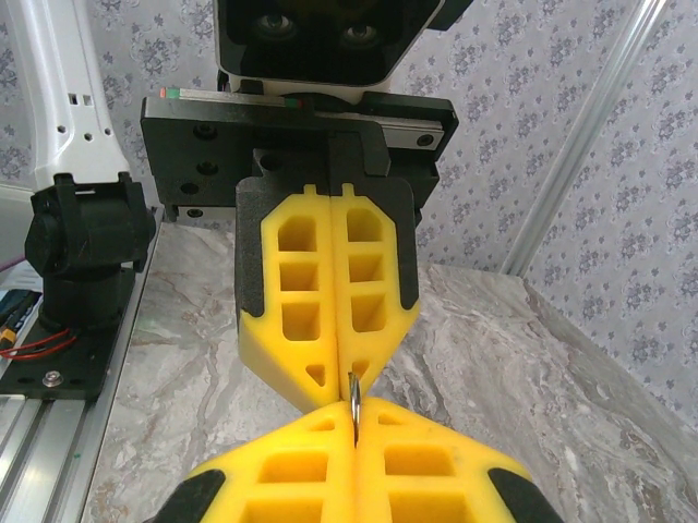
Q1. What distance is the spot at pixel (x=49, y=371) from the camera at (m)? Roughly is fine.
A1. I'd say 0.35 m.

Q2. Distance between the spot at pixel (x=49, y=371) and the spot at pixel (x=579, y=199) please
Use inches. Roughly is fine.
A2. Just about 35 in.

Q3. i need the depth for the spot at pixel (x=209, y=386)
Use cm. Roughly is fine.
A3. 40 cm from the camera.

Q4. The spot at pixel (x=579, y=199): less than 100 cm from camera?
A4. Yes.

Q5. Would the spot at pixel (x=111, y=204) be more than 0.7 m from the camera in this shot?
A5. No.

